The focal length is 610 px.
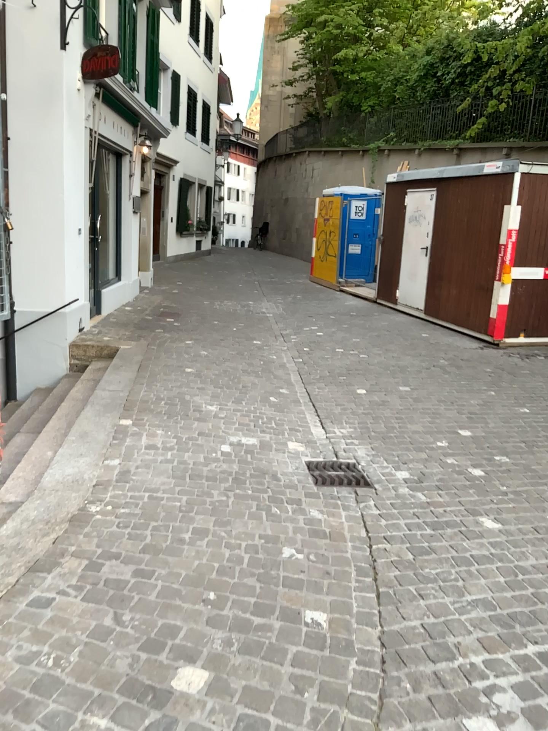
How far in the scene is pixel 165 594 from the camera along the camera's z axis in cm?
252

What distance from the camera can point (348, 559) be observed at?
2.95 meters

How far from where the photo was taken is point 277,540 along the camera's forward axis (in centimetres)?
306

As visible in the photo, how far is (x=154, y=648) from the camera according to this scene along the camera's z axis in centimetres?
221

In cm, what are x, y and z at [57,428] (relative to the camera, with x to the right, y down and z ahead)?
(-158, 47, 442)

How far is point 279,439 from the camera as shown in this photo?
454cm

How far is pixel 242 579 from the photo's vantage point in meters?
2.67

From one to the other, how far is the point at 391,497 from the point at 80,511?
180cm

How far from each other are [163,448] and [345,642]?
2059 millimetres

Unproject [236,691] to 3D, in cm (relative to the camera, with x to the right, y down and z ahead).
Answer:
(-13, 110, 205)

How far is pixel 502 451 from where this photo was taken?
453 centimetres

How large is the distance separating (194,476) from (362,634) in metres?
1.57

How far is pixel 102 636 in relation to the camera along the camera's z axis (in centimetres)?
224

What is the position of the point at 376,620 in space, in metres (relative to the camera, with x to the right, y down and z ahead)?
(0.42, 1.05, 2.51)

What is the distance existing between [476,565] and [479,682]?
83 cm

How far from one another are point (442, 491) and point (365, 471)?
53cm

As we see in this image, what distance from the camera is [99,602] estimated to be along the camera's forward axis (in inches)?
95.3
